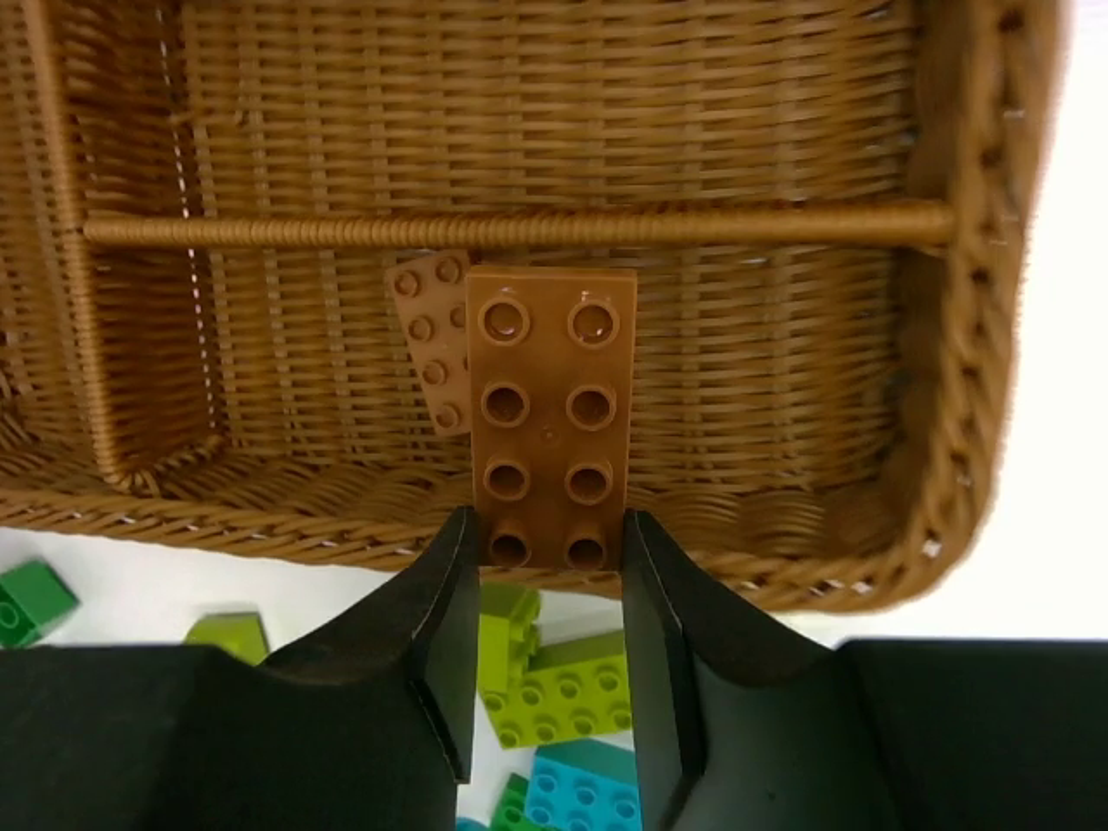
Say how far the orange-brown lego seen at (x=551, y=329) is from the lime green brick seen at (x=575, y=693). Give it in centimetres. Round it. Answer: ~18 centimetres
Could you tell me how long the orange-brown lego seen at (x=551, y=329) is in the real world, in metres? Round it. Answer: ~0.06 metres
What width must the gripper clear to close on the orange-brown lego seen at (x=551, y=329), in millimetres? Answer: ~31 millimetres
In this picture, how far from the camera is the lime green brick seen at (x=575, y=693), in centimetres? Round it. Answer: ~26 centimetres
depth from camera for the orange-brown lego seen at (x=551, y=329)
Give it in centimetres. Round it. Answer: ~13 centimetres
